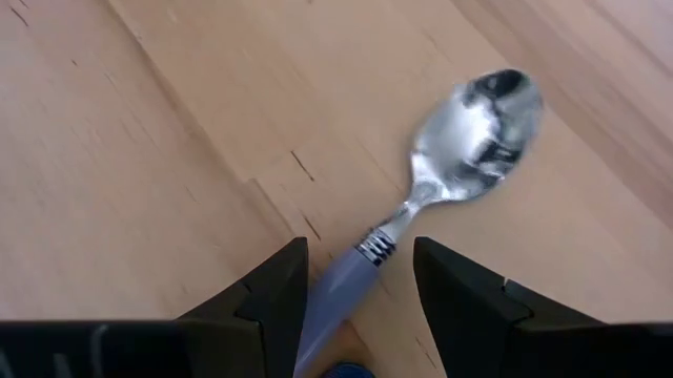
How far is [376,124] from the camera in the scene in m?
0.13

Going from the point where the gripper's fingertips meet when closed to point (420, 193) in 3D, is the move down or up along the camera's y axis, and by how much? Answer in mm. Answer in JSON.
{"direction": "up", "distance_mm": 17}

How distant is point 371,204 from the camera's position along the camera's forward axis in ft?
0.40

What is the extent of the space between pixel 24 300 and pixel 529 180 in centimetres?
17.6

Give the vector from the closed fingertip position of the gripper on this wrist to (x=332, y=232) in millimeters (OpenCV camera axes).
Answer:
(-11, -4, 9)

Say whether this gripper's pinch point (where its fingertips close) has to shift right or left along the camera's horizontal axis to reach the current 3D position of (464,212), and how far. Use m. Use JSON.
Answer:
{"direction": "right", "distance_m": 0.036}

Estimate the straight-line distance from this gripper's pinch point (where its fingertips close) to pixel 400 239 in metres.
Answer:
0.01

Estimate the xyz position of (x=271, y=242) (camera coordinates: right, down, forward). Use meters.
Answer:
(-0.021, 0.017, 0.116)

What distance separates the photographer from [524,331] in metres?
0.06

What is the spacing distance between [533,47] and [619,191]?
0.07 m

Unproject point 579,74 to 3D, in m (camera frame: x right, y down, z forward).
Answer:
(0.099, -0.047, 0.137)

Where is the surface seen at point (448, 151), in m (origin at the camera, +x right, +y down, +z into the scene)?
(0.041, -0.014, 0.122)

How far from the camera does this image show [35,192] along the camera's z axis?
11.7 centimetres

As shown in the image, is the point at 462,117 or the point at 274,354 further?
the point at 462,117

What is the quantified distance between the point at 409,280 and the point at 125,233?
0.319 ft

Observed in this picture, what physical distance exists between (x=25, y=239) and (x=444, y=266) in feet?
0.44

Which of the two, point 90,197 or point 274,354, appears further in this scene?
point 90,197

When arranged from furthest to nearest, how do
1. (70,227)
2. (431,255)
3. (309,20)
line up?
1. (309,20)
2. (70,227)
3. (431,255)

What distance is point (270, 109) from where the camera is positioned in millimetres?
128

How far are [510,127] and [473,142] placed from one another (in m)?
0.01

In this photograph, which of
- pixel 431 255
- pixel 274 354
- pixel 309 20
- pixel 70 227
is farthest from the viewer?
pixel 309 20

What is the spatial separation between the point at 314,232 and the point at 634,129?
0.13m

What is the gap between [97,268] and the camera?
0.11 metres

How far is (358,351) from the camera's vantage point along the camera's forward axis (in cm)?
10.9

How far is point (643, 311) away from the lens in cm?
11.5

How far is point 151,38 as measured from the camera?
0.438 ft

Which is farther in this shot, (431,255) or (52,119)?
(52,119)
